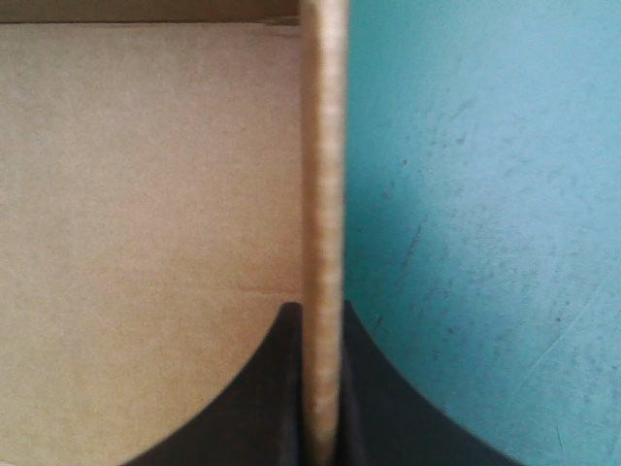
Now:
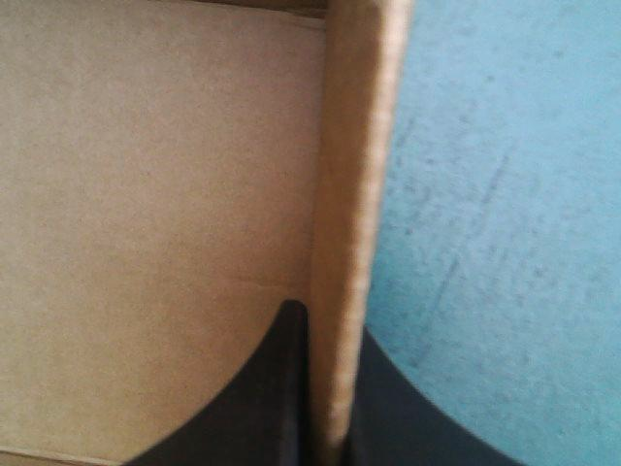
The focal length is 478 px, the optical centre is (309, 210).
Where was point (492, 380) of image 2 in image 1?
hidden
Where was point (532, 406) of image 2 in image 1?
hidden
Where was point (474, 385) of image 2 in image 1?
hidden
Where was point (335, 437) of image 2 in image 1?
on the gripper
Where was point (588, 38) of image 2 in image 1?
[489, 129]
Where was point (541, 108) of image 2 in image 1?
[449, 187]
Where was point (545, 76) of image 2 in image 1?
[453, 161]
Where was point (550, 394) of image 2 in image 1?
hidden
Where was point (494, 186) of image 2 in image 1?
[410, 252]
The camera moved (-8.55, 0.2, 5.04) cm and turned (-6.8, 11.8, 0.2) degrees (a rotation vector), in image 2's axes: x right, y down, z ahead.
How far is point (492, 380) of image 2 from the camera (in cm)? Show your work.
Same point in image 1: hidden, so can't triangulate
Depth by eye: about 22.1 cm
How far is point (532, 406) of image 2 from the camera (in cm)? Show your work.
Same point in image 1: hidden, so can't triangulate
Depth by eye: about 22.0 cm
